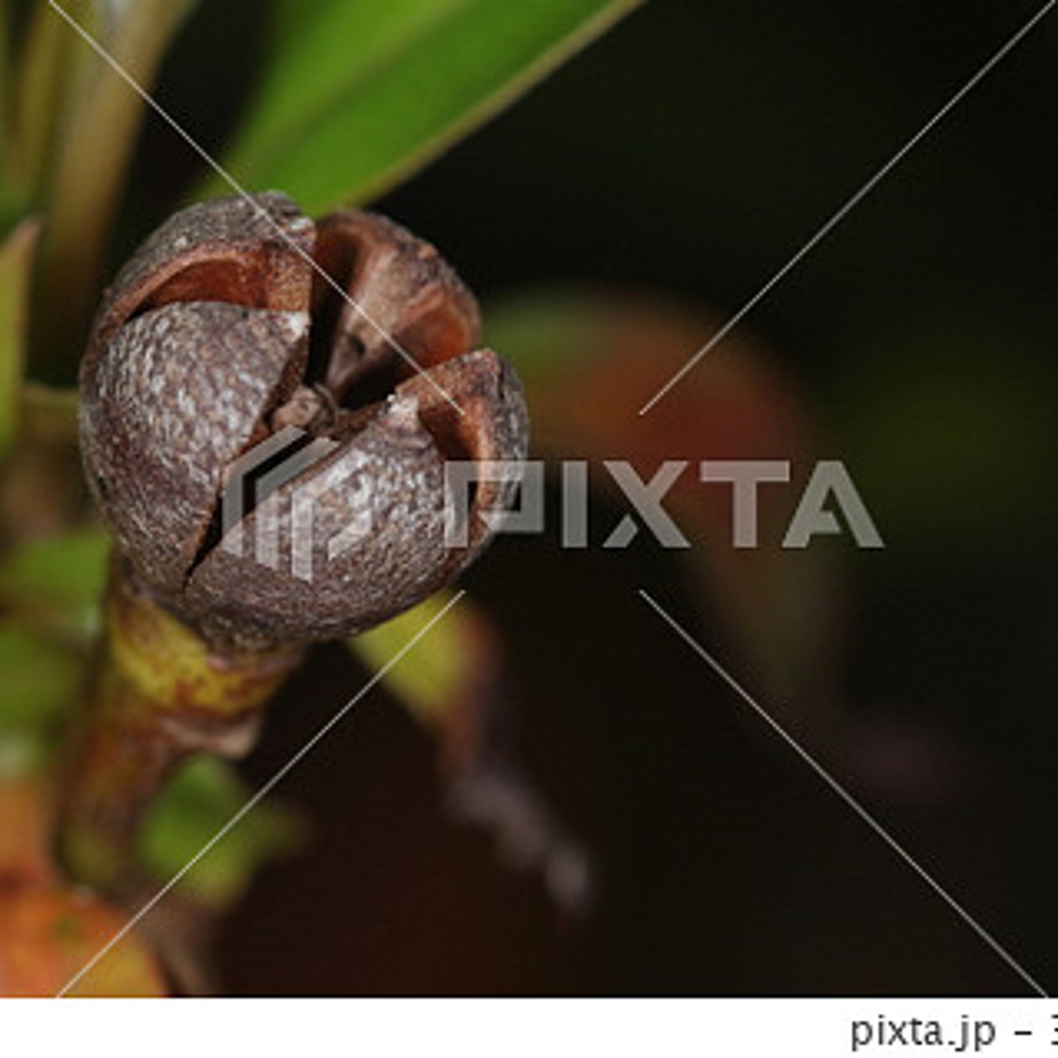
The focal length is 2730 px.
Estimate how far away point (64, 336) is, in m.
0.148
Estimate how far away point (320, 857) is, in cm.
17.7
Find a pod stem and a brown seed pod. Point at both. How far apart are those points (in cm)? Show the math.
Pod stem: at (150, 724), depth ~ 13.2 cm
Brown seed pod: at (293, 419), depth ~ 11.2 cm
Gap across the image ~ 1.6 cm
Depth gap = 13.2 - 11.2 = 2.0 cm
Straight-line distance = sqrt(gap across the image**2 + depth gap**2) = sqrt(1.6**2 + 2.0**2) = 2.6 cm
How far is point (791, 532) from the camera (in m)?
0.178
